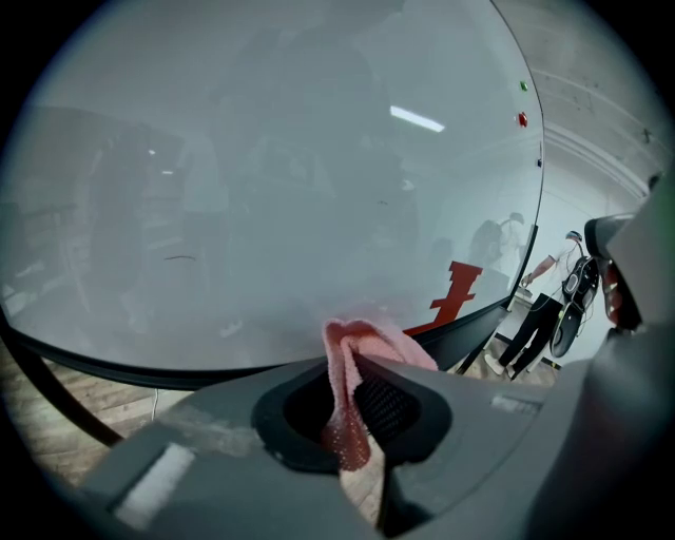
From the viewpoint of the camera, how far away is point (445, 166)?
0.094m

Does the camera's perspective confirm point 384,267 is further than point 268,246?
Yes

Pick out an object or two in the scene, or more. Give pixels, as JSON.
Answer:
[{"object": "cloth", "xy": [339, 371]}]

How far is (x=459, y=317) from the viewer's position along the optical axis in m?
0.203

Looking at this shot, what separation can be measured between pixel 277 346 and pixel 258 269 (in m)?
0.059

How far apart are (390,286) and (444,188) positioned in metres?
0.089

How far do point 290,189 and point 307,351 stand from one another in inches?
4.30

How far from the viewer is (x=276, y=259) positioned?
0.299 feet

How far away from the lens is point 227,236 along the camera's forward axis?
0.253ft

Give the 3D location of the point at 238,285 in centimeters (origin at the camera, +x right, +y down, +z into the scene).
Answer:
(-6.1, 0.8, 8.6)

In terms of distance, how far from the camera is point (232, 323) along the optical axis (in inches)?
3.59

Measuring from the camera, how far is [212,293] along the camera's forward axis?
0.266ft

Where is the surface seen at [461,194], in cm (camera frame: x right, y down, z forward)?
(10.7, -6.9, 11.3)

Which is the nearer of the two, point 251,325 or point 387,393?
point 387,393

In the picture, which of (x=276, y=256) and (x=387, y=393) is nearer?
(x=387, y=393)

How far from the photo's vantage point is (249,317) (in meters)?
0.095

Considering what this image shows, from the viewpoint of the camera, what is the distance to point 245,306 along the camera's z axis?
92 millimetres

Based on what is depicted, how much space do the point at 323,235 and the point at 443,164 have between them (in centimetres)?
10.5
